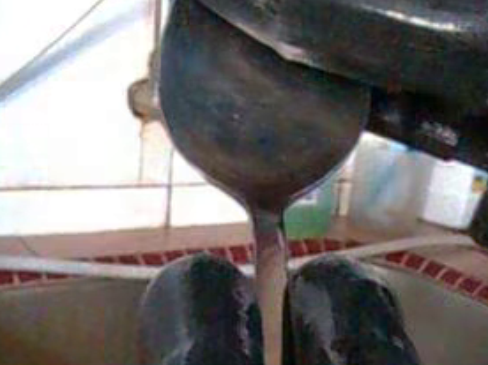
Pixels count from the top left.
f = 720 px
**Question:** What's the depth to the spoon at (262, 121) (millimeters)? Just the number.
**Answer:** 140

**Question:** Find out if pixel (318, 332) is farther than 200 mm from the camera
**Answer:** No

**Question:** how far is it pixel (206, 29) to pixel (444, 119)
Use millimeters. Just the number.
**Answer:** 52

**Question:** Depth of pixel (283, 37) from the viewer (millimeters)? Just the number.
**Answer:** 142

**Question:** distance camera pixel (96, 318)
Use millimeters. Just the number.
**Answer:** 497

